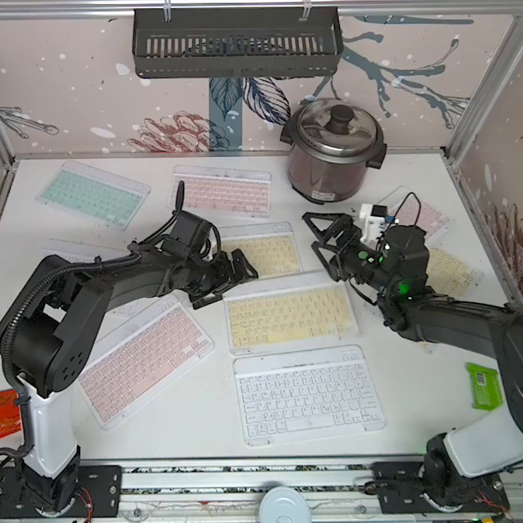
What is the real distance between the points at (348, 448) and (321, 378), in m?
0.117
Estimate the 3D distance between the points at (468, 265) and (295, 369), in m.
0.459
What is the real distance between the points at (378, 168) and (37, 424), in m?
0.816
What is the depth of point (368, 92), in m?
1.141
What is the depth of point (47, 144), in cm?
125.4
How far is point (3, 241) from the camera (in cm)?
108.5
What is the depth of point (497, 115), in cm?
112.0
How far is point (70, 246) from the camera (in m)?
1.062
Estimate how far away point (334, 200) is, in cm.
108.3
